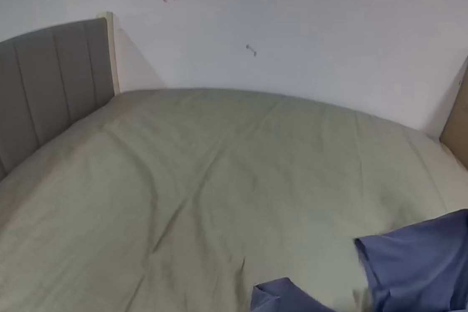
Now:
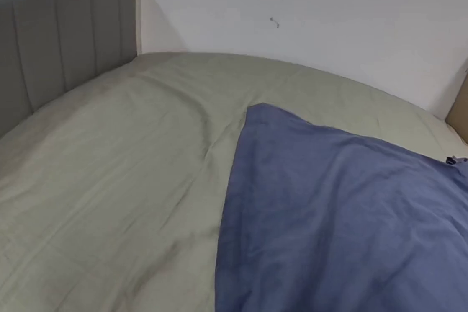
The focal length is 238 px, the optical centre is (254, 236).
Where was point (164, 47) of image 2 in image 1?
[141, 84]
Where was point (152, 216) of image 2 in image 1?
out of view
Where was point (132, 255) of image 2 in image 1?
out of view
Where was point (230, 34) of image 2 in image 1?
[206, 67]
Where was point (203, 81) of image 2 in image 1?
[167, 134]
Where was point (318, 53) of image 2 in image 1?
[299, 81]
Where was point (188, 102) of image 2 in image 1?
[144, 172]
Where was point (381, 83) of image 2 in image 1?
[370, 106]
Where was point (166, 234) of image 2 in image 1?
out of view
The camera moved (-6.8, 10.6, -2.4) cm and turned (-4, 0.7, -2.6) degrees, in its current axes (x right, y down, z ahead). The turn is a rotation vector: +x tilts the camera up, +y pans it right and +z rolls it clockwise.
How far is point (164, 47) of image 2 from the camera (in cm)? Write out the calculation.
In image 1: (141, 84)
Lens distortion: too large to triangulate
Depth ≈ 78.6 cm
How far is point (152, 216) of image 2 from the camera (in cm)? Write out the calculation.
In image 1: out of view, so can't triangulate
Depth ≈ 21.7 cm
